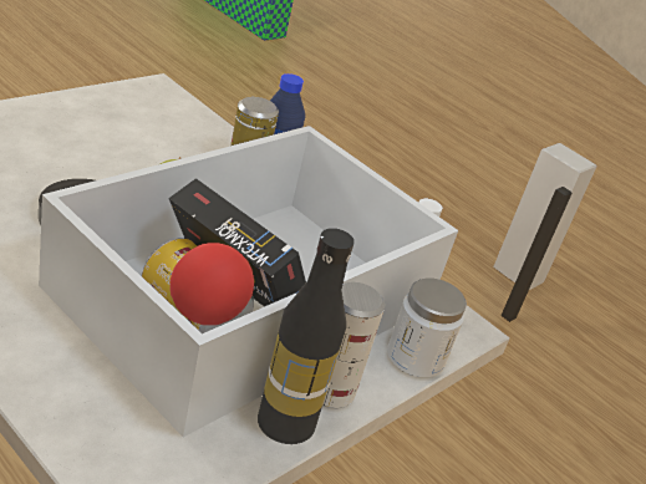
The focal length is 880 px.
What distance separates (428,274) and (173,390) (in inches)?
13.77

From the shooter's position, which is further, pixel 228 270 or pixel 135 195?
pixel 135 195

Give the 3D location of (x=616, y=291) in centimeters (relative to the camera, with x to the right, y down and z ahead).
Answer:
(95.9, 16.2, 282.8)

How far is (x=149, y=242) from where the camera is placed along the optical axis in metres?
1.048

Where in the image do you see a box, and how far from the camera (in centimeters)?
[243,237], 91.0 centimeters

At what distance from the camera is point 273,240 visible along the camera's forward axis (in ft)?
2.954

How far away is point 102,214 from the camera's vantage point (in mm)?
968

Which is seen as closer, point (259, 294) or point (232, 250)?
point (232, 250)

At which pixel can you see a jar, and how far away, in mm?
(427, 327), 938 mm

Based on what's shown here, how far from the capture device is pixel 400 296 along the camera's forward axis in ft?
3.329

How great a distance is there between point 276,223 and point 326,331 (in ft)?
1.314

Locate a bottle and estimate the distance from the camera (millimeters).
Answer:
(308,346), 791 millimeters

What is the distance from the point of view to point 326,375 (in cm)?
82.3

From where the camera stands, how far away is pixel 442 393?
2255 millimetres

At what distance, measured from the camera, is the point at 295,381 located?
817 mm

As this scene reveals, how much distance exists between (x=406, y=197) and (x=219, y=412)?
14.11 inches

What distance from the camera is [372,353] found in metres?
1.001

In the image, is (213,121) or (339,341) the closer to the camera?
(339,341)

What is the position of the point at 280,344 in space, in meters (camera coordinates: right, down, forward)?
(-0.039, 0.094, 0.812)

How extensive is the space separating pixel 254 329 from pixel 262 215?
1.204ft
